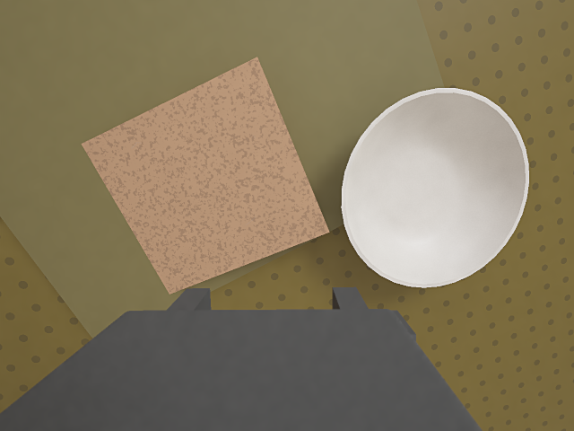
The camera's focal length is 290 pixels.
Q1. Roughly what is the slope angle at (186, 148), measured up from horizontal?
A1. 10°

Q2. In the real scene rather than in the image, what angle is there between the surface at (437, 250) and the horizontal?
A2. 40°

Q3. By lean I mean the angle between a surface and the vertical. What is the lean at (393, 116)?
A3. 34°

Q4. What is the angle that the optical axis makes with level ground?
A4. 77°

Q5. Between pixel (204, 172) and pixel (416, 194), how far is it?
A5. 0.172 metres

